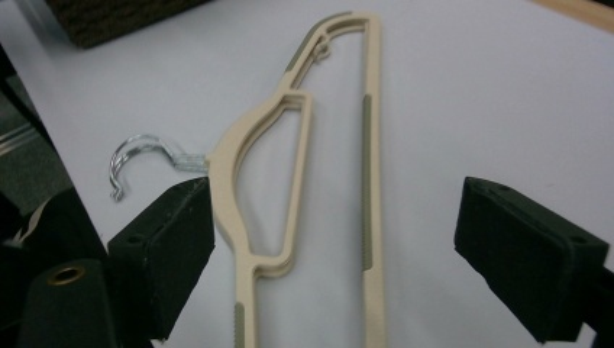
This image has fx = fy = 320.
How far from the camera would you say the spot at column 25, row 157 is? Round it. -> Around 108cm
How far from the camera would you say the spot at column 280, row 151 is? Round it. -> Around 26cm
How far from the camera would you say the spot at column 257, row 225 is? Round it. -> Around 22cm
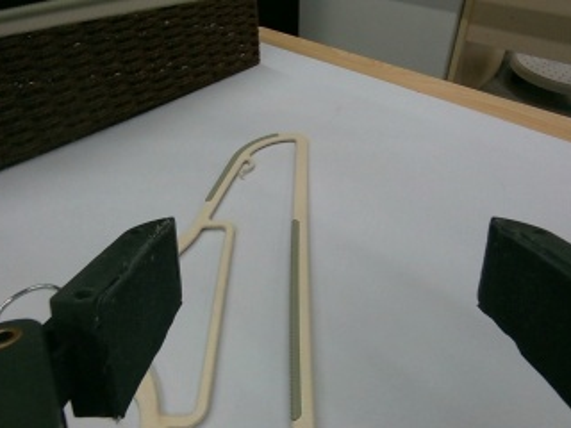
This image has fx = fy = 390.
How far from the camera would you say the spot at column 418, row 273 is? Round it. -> Around 27cm
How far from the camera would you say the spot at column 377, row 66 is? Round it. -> Around 57cm
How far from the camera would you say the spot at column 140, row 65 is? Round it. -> Around 42cm
